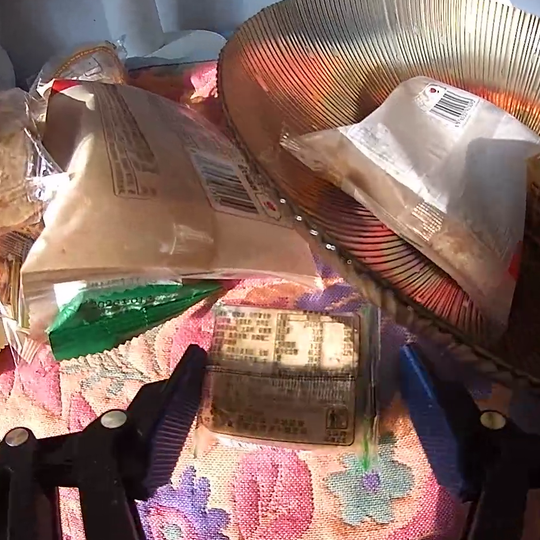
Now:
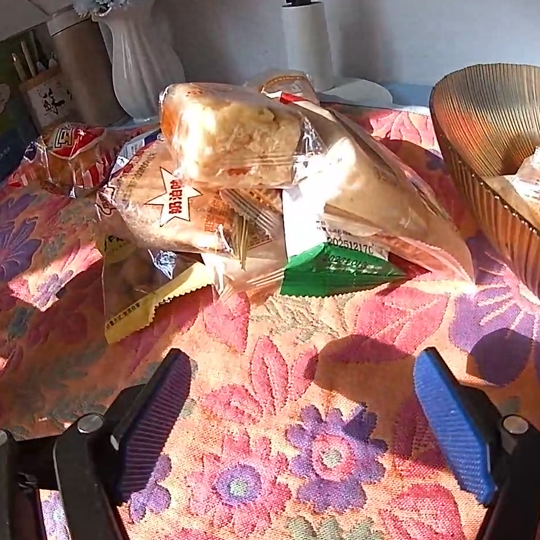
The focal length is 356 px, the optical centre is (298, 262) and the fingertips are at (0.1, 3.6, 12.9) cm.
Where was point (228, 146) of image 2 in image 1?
out of view
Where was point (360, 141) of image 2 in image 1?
[125, 131]
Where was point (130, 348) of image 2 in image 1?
out of view
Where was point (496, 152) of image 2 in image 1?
[347, 93]
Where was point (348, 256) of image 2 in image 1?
[122, 296]
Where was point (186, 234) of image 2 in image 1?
out of view
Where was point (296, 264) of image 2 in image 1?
[59, 324]
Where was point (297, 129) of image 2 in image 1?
[21, 145]
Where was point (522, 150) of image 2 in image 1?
[384, 86]
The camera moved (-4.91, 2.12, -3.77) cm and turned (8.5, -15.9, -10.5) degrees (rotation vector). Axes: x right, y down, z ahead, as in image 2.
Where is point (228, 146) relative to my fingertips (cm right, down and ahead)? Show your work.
Match in image 1: out of view, so can't triangulate
Estimated depth ≈ 12.6 cm
Right of the camera ≈ -2.6 cm
Down from the camera ≈ -4.3 cm
Offset = (right, down, depth) - fingertips = (-2.6, -4.3, 12.6) - (0.1, 3.6, 12.9) = (-2.7, -7.9, -0.3) cm
Between the fingers? no
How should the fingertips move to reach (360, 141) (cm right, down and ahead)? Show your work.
Match in image 1: (125, 131)
Lens distortion: too large to triangulate
Estimated depth ≈ 15.6 cm
Right of the camera ≈ 2.9 cm
Down from the camera ≈ -5.6 cm
Offset = (right, down, depth) - fingertips = (2.9, -5.6, 15.6) - (0.1, 3.6, 12.9) = (2.8, -9.2, 2.7) cm
Between the fingers? no
